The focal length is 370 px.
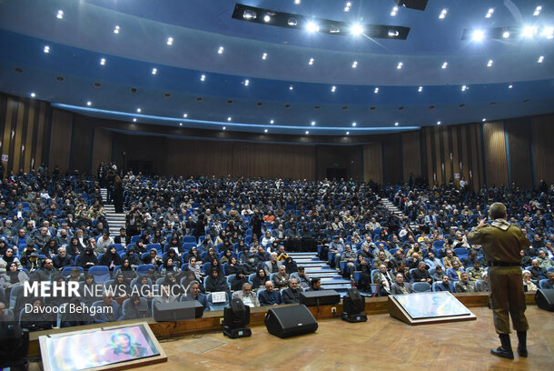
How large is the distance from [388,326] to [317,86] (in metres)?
10.4

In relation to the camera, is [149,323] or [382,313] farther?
[382,313]

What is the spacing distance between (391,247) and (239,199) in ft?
17.2

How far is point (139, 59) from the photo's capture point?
34.4 feet

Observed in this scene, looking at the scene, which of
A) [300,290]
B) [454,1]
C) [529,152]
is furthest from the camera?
[529,152]

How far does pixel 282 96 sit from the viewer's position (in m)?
13.2

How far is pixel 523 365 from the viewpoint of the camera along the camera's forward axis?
2.22m

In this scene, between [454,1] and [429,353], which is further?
[454,1]

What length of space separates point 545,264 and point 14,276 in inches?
346

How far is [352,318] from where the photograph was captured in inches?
130

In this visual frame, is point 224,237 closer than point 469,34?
Yes

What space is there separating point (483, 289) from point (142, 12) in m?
8.93

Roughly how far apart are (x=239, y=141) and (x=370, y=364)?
17187 mm

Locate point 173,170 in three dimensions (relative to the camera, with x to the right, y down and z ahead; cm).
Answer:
(-511, -74, 1823)

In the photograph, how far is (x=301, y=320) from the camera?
293 cm

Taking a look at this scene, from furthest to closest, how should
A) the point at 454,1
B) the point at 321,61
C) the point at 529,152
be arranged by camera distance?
1. the point at 529,152
2. the point at 321,61
3. the point at 454,1

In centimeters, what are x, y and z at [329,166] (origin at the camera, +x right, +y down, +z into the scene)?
(281, -100, 2001)

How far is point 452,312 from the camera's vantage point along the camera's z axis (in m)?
3.33

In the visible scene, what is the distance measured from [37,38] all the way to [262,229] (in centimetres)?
748

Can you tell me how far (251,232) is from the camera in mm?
9364

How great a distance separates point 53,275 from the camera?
5036 mm

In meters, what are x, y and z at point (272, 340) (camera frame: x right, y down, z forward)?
(-0.04, 1.16, 2.78)

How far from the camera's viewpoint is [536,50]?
1042 centimetres
